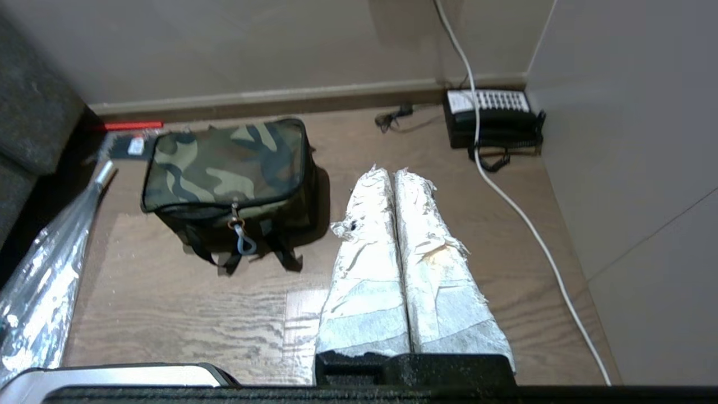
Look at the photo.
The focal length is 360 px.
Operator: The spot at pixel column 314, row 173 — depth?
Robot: 83.8 centimetres.
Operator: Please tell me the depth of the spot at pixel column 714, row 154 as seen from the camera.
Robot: 43.8 centimetres.
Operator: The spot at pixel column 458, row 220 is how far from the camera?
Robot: 80.4 centimetres.
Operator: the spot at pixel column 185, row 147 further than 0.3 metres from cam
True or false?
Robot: True.
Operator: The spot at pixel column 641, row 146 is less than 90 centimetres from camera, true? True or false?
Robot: True.
